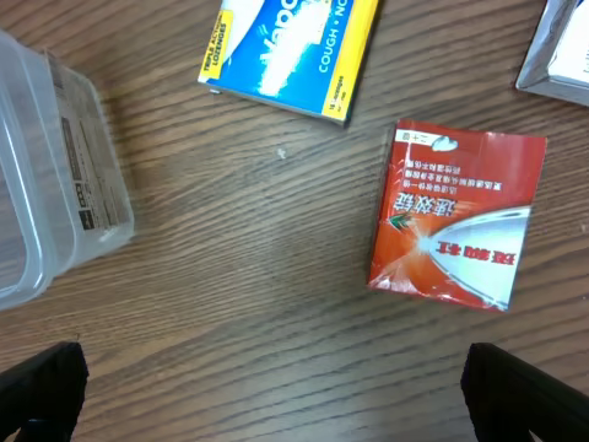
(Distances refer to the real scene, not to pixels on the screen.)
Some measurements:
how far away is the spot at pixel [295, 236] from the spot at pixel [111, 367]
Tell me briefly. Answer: The distance is about 6 inches.
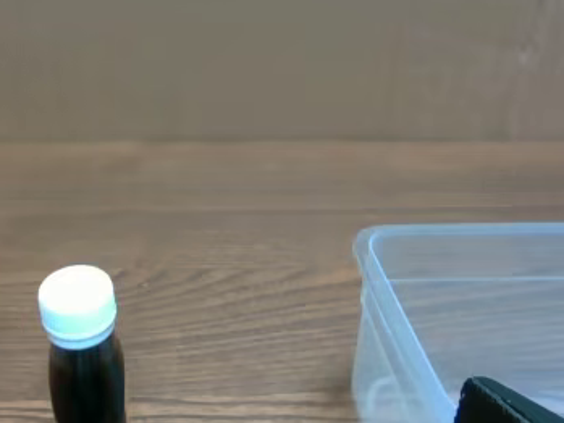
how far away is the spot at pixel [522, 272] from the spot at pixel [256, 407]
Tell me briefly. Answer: The distance is about 6 inches.
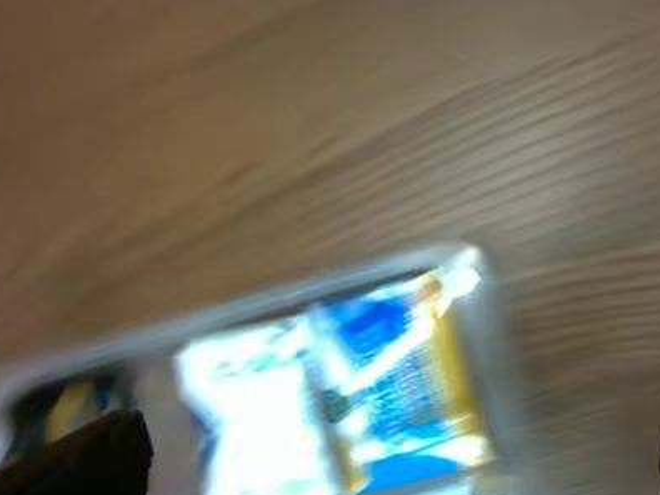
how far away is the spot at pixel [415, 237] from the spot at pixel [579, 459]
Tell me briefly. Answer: The distance is about 7 inches.
